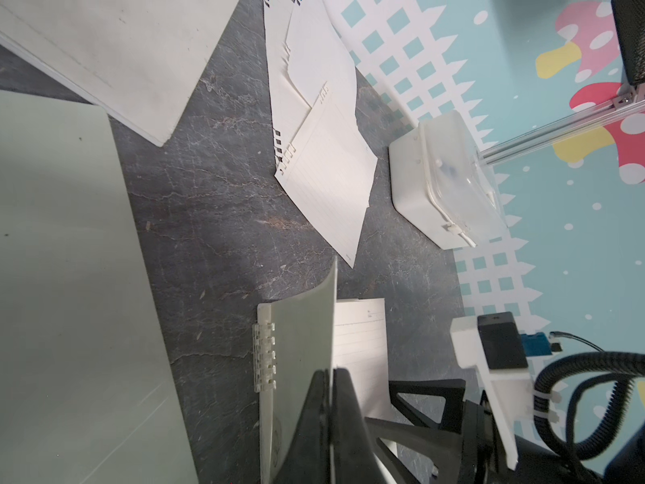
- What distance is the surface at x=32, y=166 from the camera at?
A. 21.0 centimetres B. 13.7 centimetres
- B
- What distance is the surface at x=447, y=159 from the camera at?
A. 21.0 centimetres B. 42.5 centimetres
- B
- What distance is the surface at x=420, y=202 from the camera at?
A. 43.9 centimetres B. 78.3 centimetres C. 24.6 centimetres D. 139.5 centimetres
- A
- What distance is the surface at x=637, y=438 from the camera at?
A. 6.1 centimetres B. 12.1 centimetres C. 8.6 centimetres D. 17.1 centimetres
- D
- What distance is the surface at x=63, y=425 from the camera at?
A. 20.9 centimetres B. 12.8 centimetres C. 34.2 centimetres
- B
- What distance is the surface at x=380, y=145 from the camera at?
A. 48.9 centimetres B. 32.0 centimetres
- A
